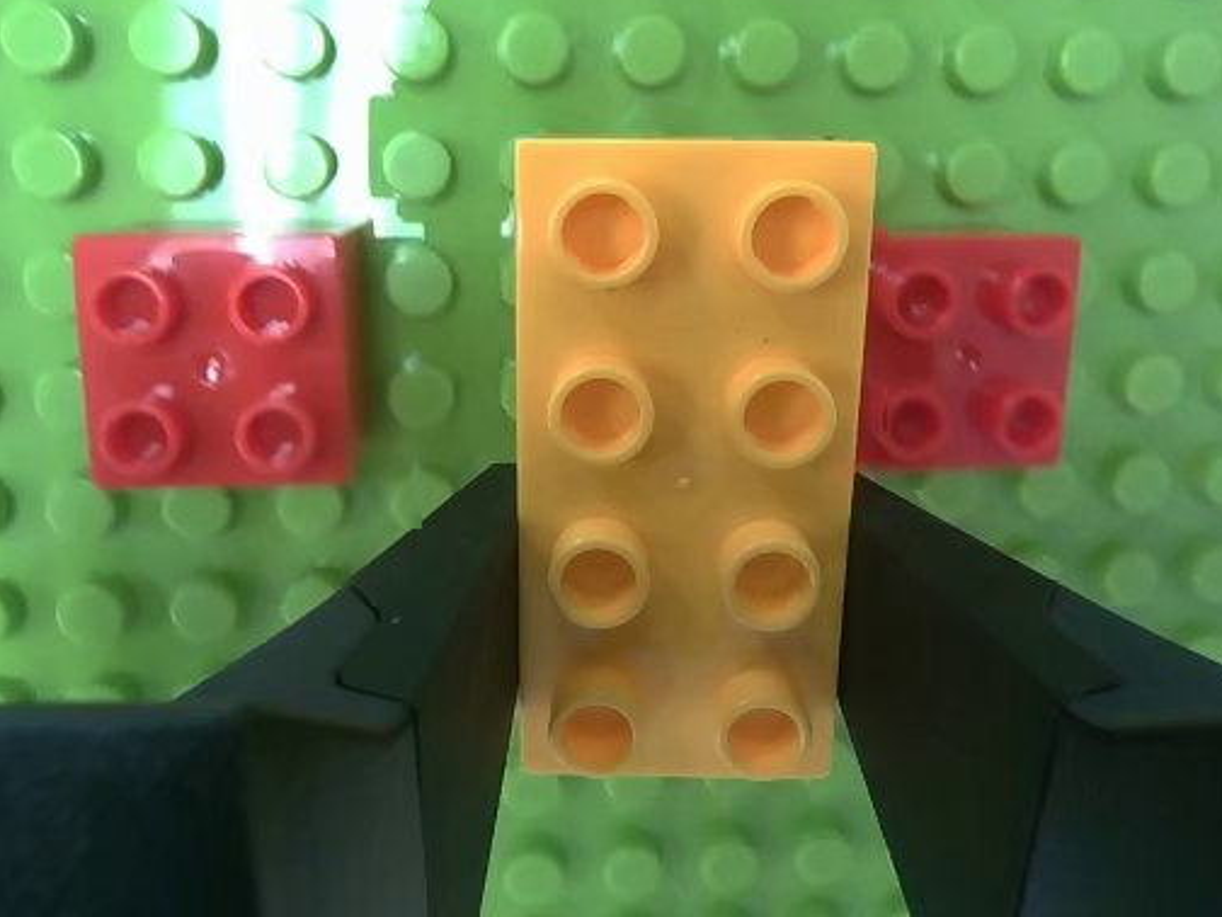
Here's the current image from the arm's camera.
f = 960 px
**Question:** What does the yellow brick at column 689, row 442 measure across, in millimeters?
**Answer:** 32 millimeters

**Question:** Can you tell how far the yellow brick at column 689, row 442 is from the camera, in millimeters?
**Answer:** 89 millimeters

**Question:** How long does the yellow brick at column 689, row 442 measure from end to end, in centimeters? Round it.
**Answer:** 6 centimeters

